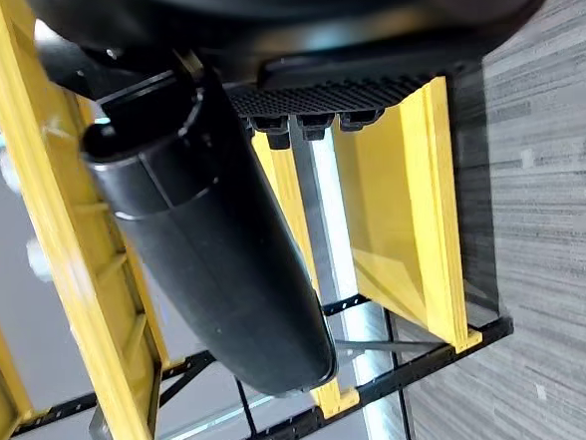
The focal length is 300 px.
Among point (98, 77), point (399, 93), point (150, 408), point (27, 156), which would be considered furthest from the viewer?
point (150, 408)

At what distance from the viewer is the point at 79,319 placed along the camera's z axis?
52.1 cm

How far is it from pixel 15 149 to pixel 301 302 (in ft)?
1.962

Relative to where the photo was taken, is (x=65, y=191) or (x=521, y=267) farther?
(x=521, y=267)

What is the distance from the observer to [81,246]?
512 millimetres

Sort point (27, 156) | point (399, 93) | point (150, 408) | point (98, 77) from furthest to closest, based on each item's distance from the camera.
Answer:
point (150, 408) → point (27, 156) → point (399, 93) → point (98, 77)

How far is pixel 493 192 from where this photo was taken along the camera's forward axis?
78.4 centimetres

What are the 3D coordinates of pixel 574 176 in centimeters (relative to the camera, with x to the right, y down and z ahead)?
(57.2, -8.9, 62.4)

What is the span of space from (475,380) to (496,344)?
0.187m

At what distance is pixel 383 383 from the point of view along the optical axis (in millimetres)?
724

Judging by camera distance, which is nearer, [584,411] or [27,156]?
[27,156]

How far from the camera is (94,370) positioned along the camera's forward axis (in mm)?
534

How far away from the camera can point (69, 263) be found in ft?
1.657

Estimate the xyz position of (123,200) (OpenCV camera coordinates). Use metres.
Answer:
(-0.029, -0.004, 0.051)

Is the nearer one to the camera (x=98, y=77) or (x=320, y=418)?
(x=98, y=77)

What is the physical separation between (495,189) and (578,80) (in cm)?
27.3

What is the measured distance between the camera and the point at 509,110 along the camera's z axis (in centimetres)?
70.8

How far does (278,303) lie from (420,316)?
0.932m

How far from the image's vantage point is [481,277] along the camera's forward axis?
871 millimetres

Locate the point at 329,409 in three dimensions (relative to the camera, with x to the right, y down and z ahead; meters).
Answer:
(0.082, 0.432, 0.686)

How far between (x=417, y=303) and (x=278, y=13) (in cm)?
94.9

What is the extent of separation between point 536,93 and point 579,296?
0.448 meters

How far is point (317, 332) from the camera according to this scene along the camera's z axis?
7.9cm
